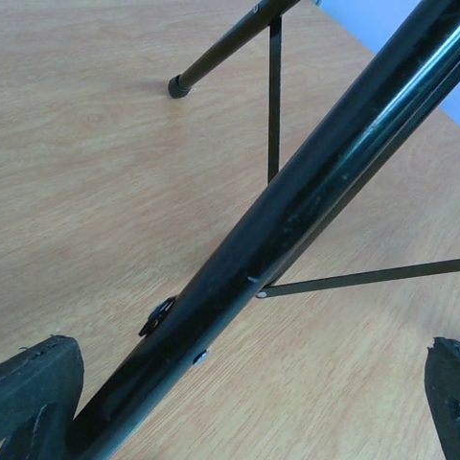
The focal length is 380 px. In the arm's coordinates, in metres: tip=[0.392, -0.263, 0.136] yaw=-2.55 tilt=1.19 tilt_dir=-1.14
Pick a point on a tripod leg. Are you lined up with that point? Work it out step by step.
Tripod leg: pixel (226, 45)
Spot straight below the gripper: (159, 446)
Error right in the picture ≈ -0.012 m (measured in the arm's xy plane; from this camera angle, the point appears right of the landing spot)
Error up in the picture ≈ 0.240 m
Picture right, in the arm's axes = (cos(yaw), sin(yaw)) = (cos(-2.55), sin(-2.55)) = (-0.830, -0.558)
Picture up, in the arm's axes = (-sin(yaw), cos(yaw)) = (0.558, -0.830)
Move = error right × picture right + error up × picture up = -0.012 × (-0.830, -0.558) + 0.240 × (0.558, -0.830) = (0.144, -0.193) m
New position = tip + move = (0.392, -0.263) + (0.144, -0.193) = (0.536, -0.456) m
Distance to move = √(0.144² + (-0.193)²) = 0.241 m
Lined up (within 0.02 m)? 0.241 ≥ 0.02, so no
